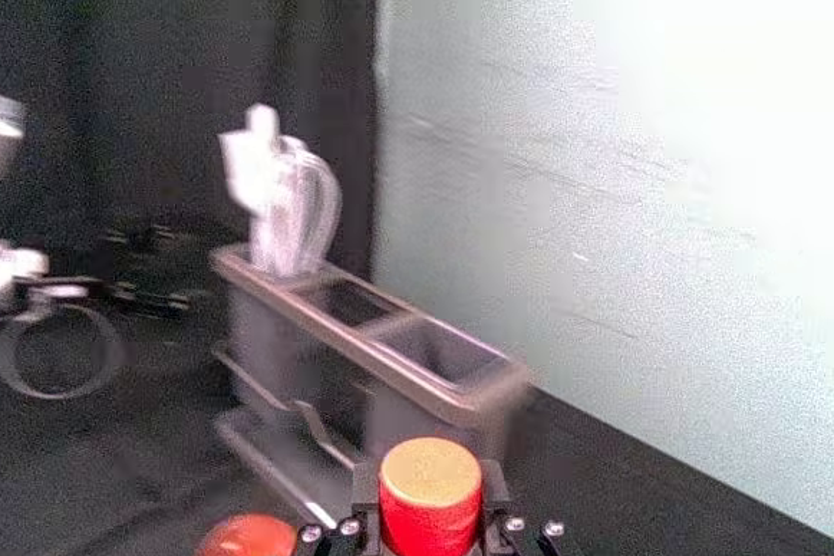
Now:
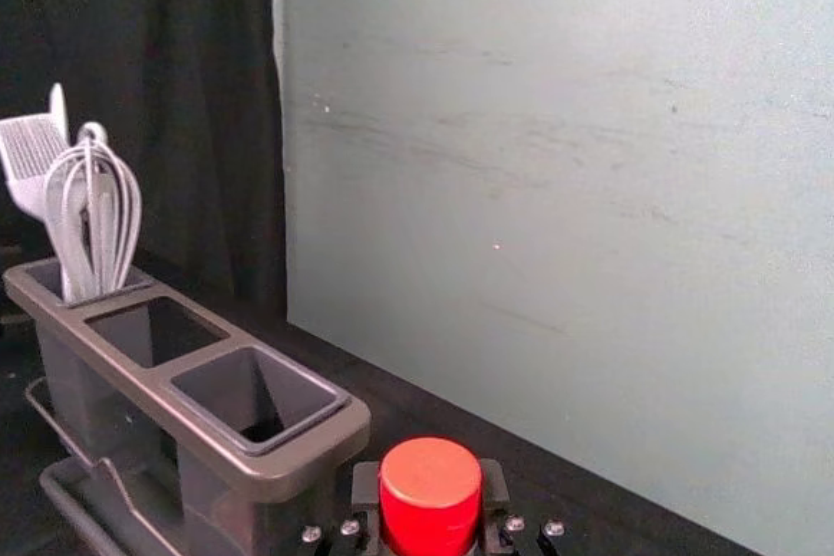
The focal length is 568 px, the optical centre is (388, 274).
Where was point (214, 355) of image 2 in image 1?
[395, 322]
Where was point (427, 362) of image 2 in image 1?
hidden
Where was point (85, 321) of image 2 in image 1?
[292, 292]
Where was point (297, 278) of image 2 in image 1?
[383, 277]
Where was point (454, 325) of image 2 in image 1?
[533, 328]
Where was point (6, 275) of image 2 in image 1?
[213, 254]
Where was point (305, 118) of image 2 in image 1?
[402, 131]
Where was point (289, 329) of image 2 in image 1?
hidden
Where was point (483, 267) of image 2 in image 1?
[565, 276]
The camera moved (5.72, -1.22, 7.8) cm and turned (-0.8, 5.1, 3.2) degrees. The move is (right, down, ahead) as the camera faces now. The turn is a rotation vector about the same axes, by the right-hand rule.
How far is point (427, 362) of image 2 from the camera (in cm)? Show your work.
In image 1: hidden, so can't triangulate
Depth by eye ≈ 91.7 cm
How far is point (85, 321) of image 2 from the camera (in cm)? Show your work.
In image 1: (292, 292)
Lens distortion: small
Without the rotation = (292, 292) rotated by (0.8, -5.1, -3.2) degrees = (240, 291)
Parallax in x = 240 - 85 = 155 px
Pixels from centre = 240 - 388 = -148 px
Depth = (focal length · move right - pixels from centre · move ahead) / parallax = (568 · 5.72 - (-148) · 7.8) / 155 = (3248.96 - (-1154.4)) / 155 = 4403.36 / 155 = 28.4 cm
